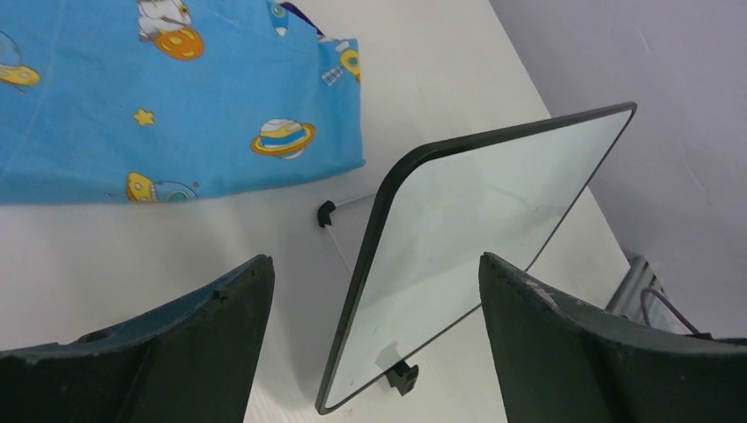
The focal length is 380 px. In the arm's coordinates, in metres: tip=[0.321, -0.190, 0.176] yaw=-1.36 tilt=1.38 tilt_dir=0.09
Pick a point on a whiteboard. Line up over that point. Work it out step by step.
Whiteboard: at (478, 193)
Spot straight below the gripper: (253, 324)
Offset right in the picture: about 0.066 m
Offset up in the picture: about 0.049 m
Picture right, in the arm's axes = (cos(yaw), sin(yaw)) = (cos(-1.36), sin(-1.36)) = (0.209, -0.978)
Picture up, in the arm's axes = (-sin(yaw), cos(yaw)) = (0.978, 0.209)
Move = offset right * picture right + offset up * picture up = 0.066 * (0.209, -0.978) + 0.049 * (0.978, 0.209) = (0.062, -0.054) m
Target = tip + move = (0.321, -0.190) + (0.062, -0.054) = (0.383, -0.244) m
Distance to move = sqrt(0.062^2 + (-0.054)^2) = 0.082 m
Already lined up (within 0.02 m)? 0.082 >= 0.02, so no
